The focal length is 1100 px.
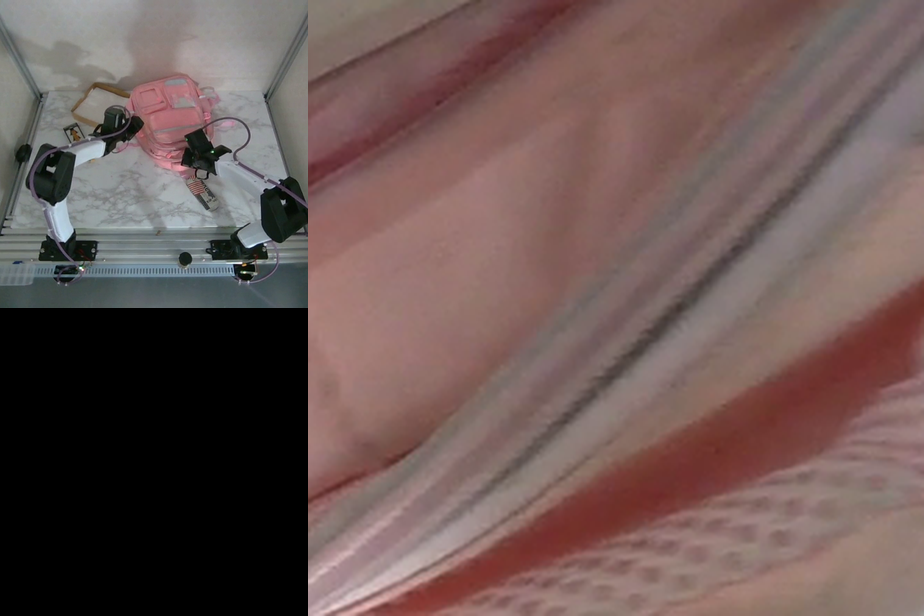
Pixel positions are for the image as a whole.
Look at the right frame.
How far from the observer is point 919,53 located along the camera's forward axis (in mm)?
124

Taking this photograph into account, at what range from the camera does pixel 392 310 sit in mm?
126

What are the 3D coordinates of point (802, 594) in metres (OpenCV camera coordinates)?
(0.021, 0.034, 0.130)

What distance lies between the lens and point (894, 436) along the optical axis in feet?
0.426

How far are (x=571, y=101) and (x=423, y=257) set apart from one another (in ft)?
0.080

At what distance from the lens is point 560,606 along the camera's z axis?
12.8cm

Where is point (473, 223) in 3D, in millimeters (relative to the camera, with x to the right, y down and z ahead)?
(-17, -10, 126)

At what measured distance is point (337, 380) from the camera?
0.127 m

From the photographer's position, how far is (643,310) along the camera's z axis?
122 millimetres

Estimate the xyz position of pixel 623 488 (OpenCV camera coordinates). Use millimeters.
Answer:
(1, 22, 132)

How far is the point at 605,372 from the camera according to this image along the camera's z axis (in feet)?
0.402

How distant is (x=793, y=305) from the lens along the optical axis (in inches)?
5.01

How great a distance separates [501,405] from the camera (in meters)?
0.122
